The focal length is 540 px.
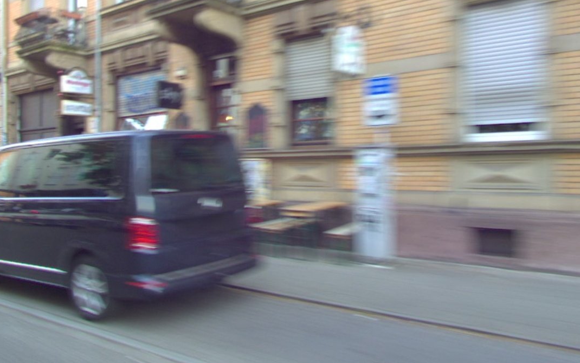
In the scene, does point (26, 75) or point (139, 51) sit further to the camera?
point (26, 75)

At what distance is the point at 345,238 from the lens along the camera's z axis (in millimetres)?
7726

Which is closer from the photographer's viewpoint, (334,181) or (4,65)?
(334,181)

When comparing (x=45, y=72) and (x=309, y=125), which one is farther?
(x=45, y=72)

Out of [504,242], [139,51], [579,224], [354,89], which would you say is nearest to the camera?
[579,224]

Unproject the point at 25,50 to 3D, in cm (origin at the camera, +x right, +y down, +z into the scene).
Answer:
(-683, -327, 1372)

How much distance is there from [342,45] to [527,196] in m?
3.42

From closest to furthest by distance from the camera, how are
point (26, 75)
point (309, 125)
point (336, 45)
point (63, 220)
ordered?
point (63, 220), point (336, 45), point (309, 125), point (26, 75)

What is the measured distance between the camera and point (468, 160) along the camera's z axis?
788 centimetres

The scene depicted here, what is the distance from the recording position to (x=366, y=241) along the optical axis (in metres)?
8.70

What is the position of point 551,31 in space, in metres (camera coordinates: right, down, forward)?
(3.47, -1.93, 7.16)

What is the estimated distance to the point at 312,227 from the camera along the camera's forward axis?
367 inches

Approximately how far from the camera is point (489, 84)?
25.9ft

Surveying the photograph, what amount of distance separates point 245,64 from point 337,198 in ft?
10.9

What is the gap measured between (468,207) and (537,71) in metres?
2.05

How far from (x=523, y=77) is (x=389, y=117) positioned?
6.23 feet

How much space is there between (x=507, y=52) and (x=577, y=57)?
0.98 m

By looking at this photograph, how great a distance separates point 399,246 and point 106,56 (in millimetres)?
8992

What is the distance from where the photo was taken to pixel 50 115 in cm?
1573

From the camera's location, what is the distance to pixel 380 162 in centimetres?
780

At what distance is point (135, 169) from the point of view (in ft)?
16.7

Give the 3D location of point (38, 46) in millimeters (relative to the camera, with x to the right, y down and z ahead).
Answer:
(-6351, -3301, 13423)

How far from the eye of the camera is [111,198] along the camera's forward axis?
5161 millimetres
